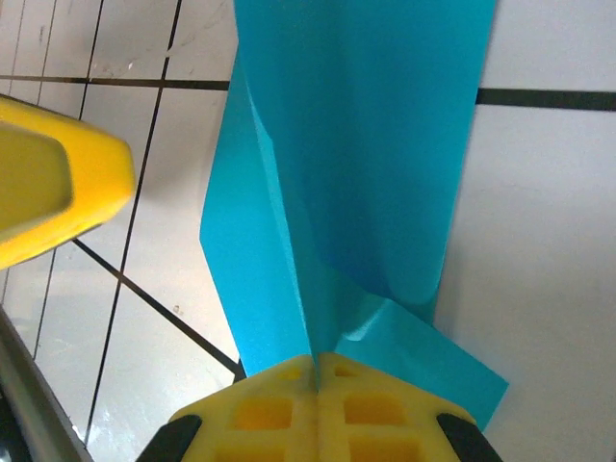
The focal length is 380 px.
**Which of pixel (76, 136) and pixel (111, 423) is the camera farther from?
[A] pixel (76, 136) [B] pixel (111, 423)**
[B] pixel (111, 423)

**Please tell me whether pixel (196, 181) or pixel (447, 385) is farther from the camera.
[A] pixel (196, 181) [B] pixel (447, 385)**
[A] pixel (196, 181)

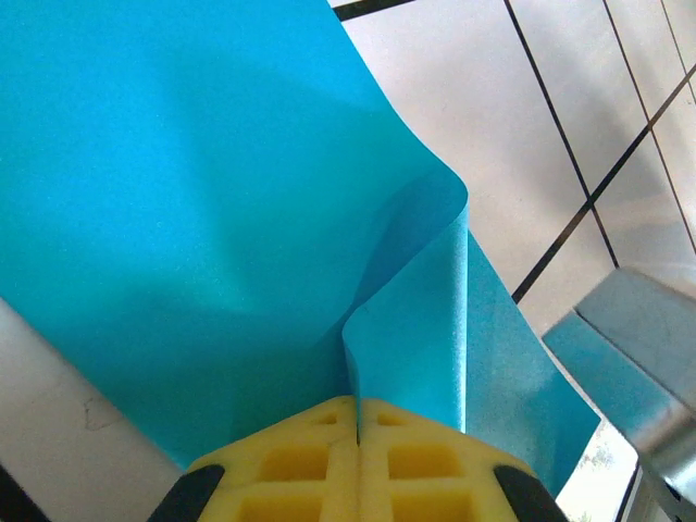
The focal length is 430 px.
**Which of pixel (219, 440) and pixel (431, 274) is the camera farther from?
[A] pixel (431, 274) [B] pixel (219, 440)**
[A] pixel (431, 274)

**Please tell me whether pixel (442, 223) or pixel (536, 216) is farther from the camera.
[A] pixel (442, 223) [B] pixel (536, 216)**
[B] pixel (536, 216)

